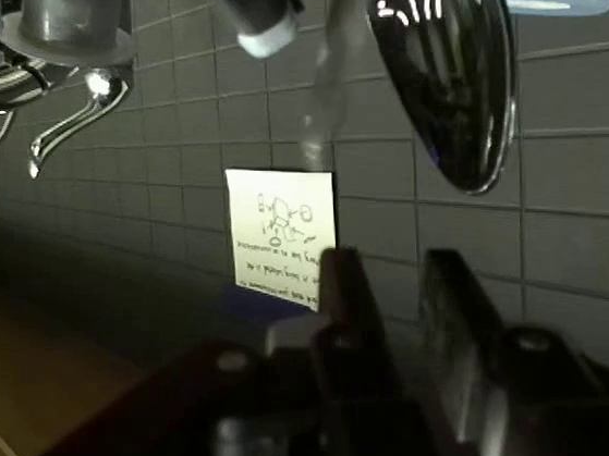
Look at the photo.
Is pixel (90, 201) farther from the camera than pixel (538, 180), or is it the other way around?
Pixel (90, 201) is more distant.
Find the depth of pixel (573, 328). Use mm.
The camera is 503 mm from pixel (573, 328).
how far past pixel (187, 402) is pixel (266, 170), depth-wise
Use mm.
656 mm more distance.
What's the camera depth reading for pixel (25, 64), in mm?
Somewhere near 693 mm.
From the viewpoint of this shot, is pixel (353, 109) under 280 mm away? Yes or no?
no
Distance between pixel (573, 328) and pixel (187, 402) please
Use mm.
Somewhere around 436 mm.
